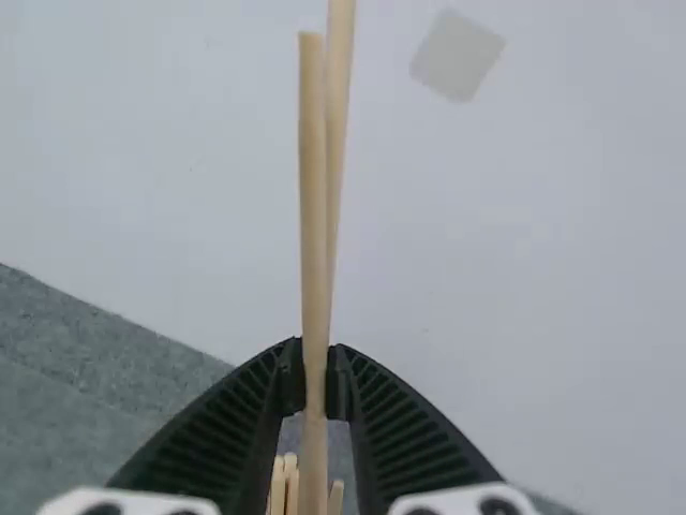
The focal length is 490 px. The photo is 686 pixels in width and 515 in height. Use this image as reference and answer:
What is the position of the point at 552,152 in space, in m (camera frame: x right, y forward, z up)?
(0.178, 0.407, 0.084)

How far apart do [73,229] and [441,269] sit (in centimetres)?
37.3

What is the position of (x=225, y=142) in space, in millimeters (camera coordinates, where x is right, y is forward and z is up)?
(-102, 440, 101)

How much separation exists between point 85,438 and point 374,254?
28.1 centimetres

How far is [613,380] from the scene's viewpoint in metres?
0.485

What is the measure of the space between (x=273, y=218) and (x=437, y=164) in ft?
0.525

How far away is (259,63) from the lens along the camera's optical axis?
1.347ft

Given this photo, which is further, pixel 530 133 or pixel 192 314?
pixel 192 314

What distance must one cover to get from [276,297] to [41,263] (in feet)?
0.816

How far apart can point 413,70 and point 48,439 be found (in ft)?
1.296

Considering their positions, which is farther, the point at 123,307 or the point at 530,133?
the point at 123,307

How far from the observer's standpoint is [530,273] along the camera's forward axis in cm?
45.3

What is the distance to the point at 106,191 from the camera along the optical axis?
478 millimetres

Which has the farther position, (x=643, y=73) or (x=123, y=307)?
(x=123, y=307)

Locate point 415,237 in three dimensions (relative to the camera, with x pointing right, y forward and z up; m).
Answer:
(0.072, 0.454, 0.015)

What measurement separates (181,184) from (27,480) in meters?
0.265

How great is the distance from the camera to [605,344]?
0.472 meters

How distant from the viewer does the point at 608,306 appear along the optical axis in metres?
0.455

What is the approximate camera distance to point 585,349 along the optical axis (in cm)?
47.7

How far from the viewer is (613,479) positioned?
1.727ft

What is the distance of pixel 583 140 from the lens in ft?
1.323
